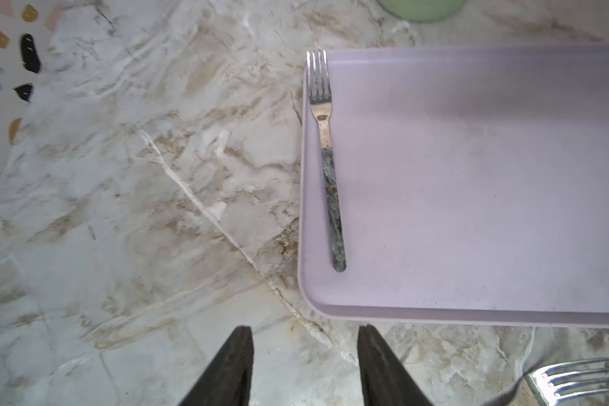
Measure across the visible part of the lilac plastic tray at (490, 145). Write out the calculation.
Real size ≈ 27.3 cm
Opposite edges: (473, 48), (473, 322)
Apparent size = 322 - 48 = 274 px
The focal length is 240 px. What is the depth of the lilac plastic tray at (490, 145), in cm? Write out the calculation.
Distance = focal length * real size / apparent size = 240 * 27.3 / 274 = 23.9 cm
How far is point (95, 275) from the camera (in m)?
0.228
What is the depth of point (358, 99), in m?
0.264
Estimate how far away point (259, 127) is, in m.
0.262
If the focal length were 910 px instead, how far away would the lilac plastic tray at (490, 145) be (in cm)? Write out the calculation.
Distance = focal length * real size / apparent size = 910 * 27.3 / 274 = 90.7 cm
